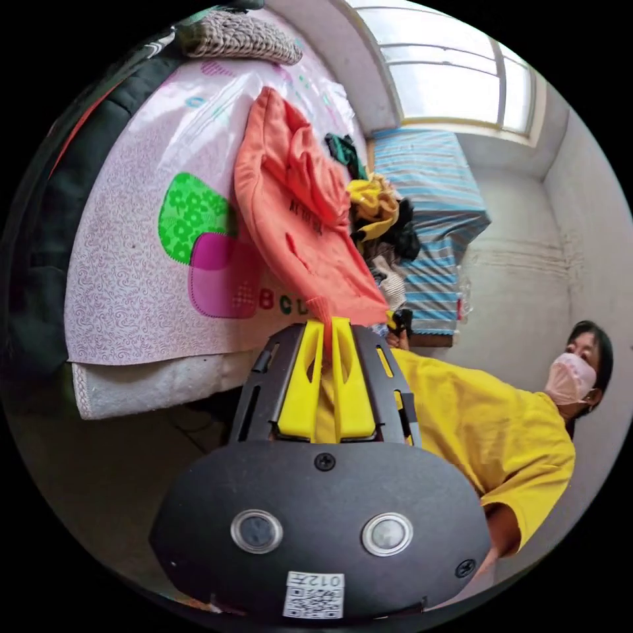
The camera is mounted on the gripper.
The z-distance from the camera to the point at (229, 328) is 27 cm.
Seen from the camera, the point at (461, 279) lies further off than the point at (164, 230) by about 111 cm.
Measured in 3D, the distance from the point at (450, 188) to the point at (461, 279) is 79 cm.
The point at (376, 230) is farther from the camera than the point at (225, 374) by 58 cm.
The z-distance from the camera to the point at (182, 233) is 18 cm.
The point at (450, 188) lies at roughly 107 cm from the camera.
